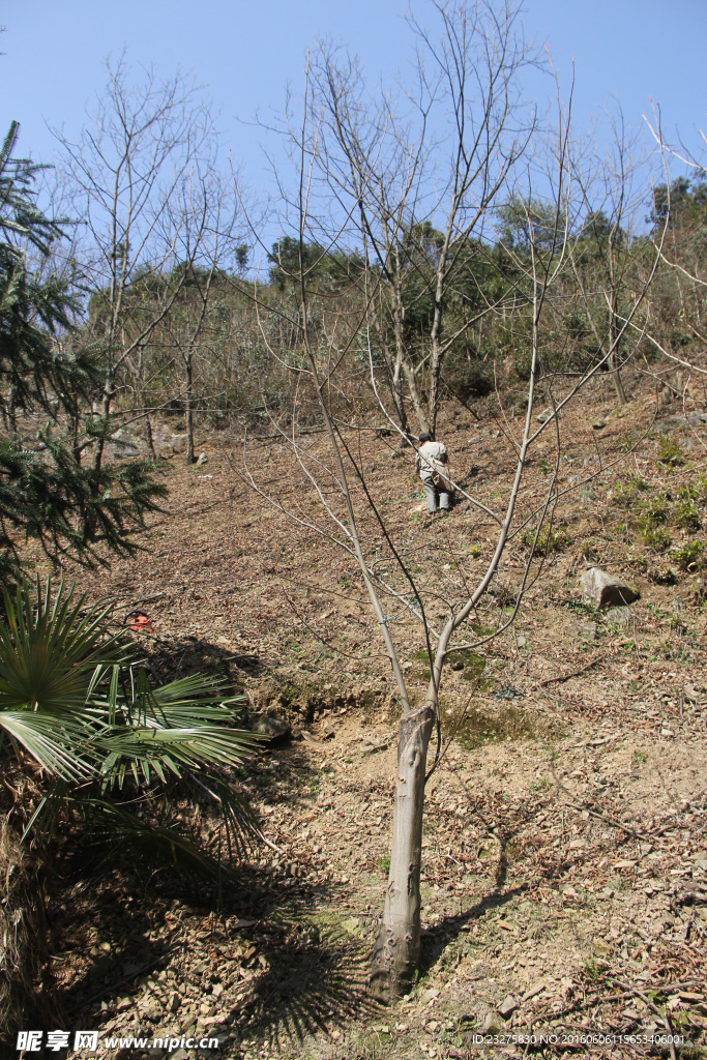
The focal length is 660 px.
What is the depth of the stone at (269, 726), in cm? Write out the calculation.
Edges: (248, 723), (289, 732)
Physical size ≈ 36.7 cm
Apparent size = √((289 - 248)² + (732 - 723)²) = 42 px
Distance from the camera = focal length × physical size / apparent size = 660 × 36.7 / 42 = 576.7 cm
